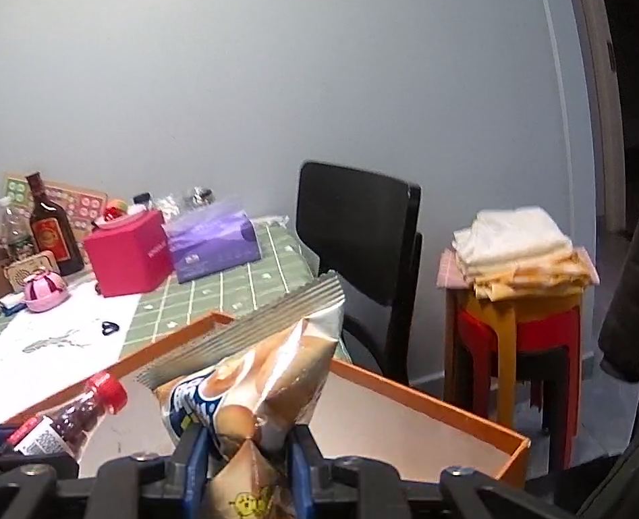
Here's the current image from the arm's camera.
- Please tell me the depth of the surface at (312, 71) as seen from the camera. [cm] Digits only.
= 107.5
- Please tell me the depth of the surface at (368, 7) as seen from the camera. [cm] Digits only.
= 104.8
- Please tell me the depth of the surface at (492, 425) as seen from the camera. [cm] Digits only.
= 23.3
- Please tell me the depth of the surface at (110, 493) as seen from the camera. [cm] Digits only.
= 7.3
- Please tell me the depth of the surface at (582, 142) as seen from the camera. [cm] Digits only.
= 122.6
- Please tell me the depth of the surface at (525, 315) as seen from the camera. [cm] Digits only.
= 93.0
